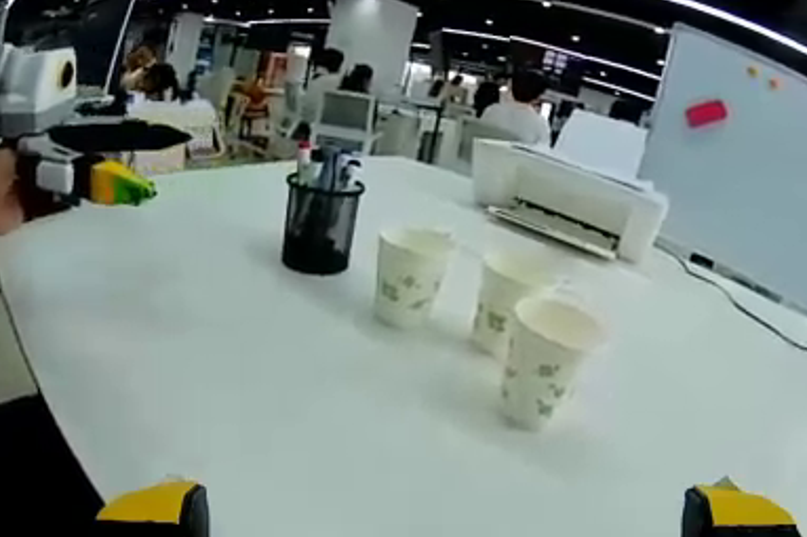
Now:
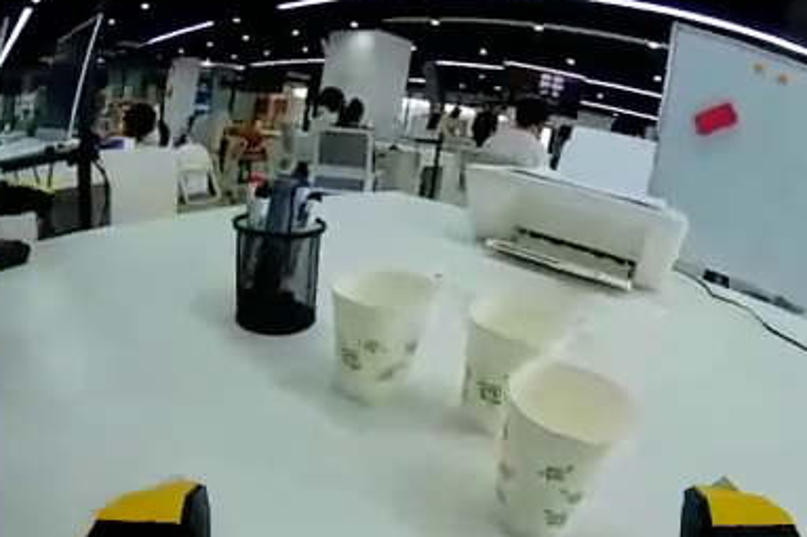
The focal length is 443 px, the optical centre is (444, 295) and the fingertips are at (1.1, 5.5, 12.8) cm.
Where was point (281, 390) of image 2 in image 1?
[326, 320]
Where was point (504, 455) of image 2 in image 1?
[509, 363]
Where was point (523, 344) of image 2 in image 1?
[523, 283]
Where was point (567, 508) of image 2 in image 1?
[555, 401]
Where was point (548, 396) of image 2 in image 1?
[544, 317]
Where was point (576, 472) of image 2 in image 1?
[561, 371]
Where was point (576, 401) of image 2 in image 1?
[564, 322]
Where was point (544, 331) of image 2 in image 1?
[539, 278]
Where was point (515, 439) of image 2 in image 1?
[518, 349]
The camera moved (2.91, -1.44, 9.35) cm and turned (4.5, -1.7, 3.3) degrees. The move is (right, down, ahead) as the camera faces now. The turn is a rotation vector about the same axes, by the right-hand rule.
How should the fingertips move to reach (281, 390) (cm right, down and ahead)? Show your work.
In image 1: (326, 320)
Lens distortion: too large to triangulate
Depth ≈ 31.3 cm
Right of the camera ≈ -12.3 cm
Down from the camera ≈ 7.2 cm
Offset = (right, down, depth) - fingertips = (-12.3, 7.2, 31.3) - (1.1, 5.5, 12.8) = (-13.4, 1.7, 18.5) cm
Would the fingertips close on that exact spot? no
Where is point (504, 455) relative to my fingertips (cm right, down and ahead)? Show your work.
In image 1: (509, 363)
Lens distortion: too large to triangulate
Depth ≈ 21.9 cm
Right of the camera ≈ 3.1 cm
Down from the camera ≈ 8.4 cm
Offset = (right, down, depth) - fingertips = (3.1, 8.4, 21.9) - (1.1, 5.5, 12.8) = (2.0, 2.9, 9.1) cm
Would the fingertips close on that exact spot? no
